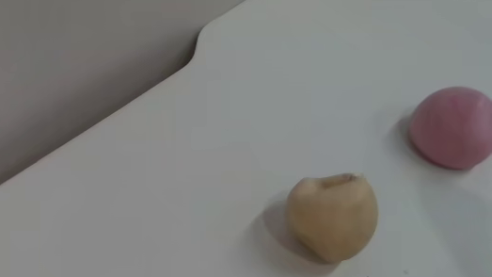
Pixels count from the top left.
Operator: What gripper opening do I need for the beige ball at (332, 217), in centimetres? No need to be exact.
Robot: 6
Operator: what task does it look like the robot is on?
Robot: Unclear from one frame, but it may be about to pick up one of the rounded objects on the white surface.
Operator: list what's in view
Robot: tan rounded object, pink rounded object, white surface, grey area
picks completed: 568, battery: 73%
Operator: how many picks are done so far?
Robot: 568 picks are completed so far.
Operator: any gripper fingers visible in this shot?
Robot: No, none visible
